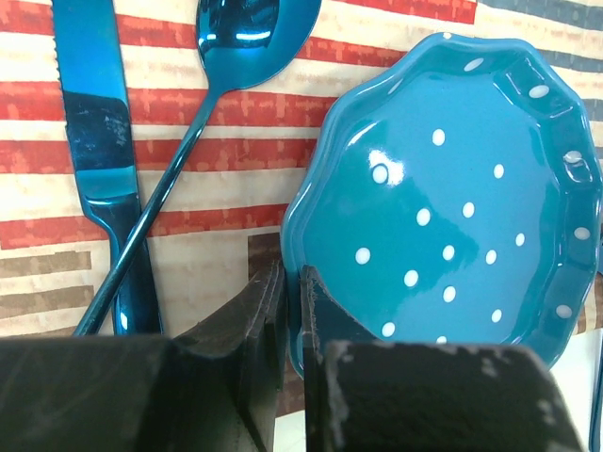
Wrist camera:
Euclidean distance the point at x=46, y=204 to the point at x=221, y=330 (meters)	0.09
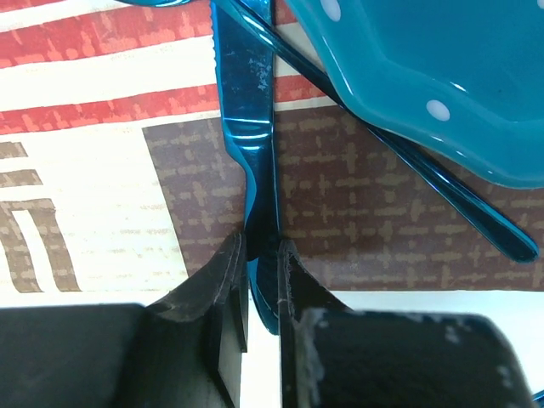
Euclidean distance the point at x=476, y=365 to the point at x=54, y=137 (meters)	0.16
